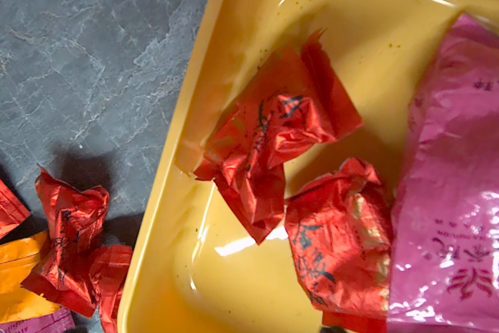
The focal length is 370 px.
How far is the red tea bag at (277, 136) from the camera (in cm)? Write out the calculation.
Actual span ≈ 7.5 cm
Opposite edges: (225, 200), (332, 71)
Apparent span = √((332 - 225)² + (200 - 71)²) = 168 px
Distance from the camera = focal length · actual span / apparent span = 370 · 7.5 / 168 = 16.5 cm
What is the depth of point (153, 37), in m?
0.218
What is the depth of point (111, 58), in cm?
22.9
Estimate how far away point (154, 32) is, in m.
0.217
